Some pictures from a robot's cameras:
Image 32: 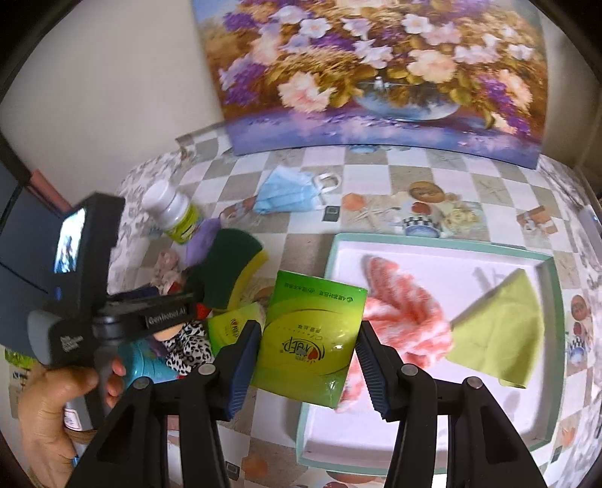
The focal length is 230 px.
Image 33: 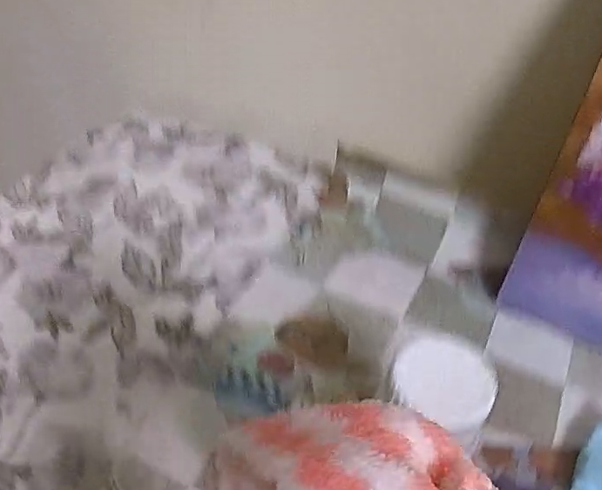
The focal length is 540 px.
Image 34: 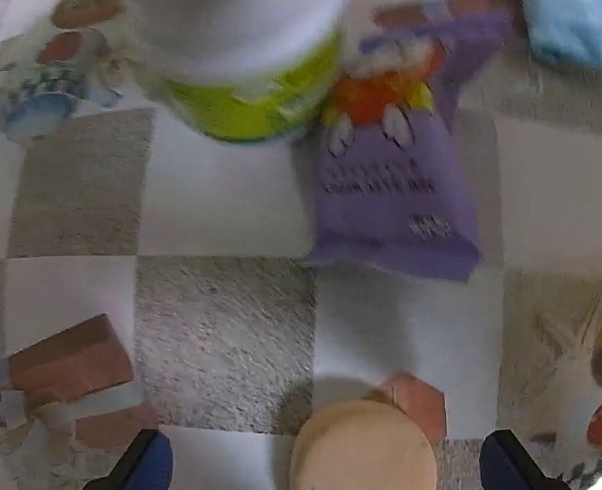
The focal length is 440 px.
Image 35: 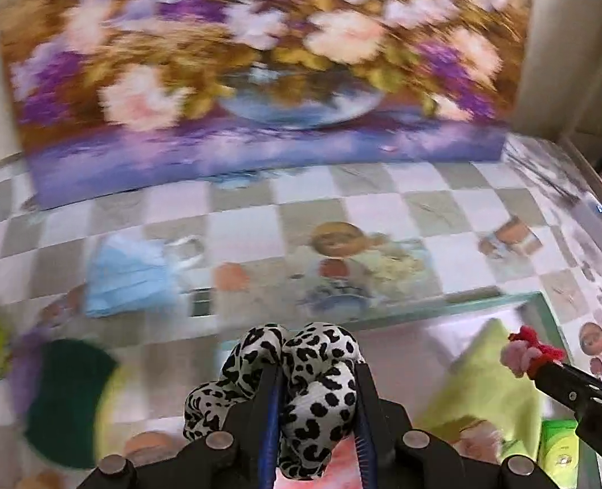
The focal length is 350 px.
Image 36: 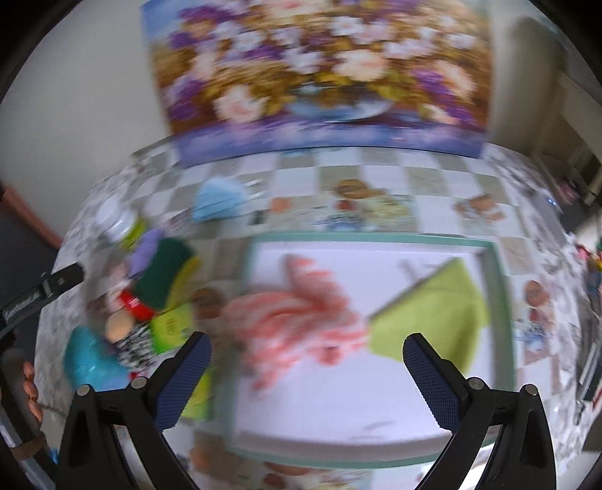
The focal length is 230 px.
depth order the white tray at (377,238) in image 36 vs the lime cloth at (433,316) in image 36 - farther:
the white tray
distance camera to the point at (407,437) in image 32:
4.4 cm
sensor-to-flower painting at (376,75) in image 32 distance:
23.9 cm
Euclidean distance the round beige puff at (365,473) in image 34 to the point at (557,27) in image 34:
18.5 cm
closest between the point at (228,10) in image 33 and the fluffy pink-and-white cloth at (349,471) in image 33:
the fluffy pink-and-white cloth at (349,471) in image 33
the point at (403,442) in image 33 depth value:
11.5 cm
